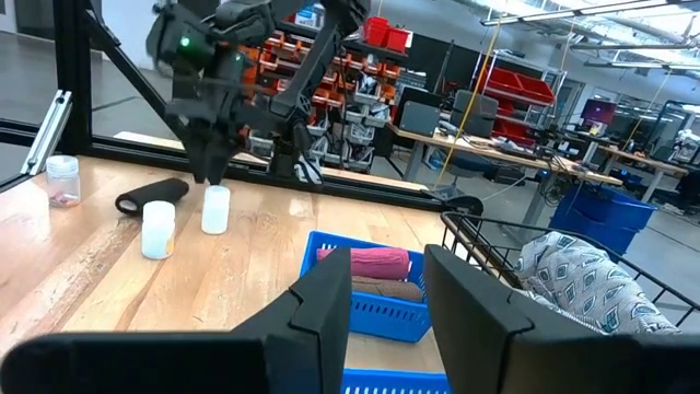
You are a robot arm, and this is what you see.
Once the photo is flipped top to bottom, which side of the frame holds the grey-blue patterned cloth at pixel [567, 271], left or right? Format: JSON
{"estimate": "right"}
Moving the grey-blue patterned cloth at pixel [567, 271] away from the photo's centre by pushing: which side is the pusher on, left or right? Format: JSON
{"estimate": "left"}
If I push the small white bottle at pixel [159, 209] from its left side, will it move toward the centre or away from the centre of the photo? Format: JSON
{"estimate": "toward the centre"}
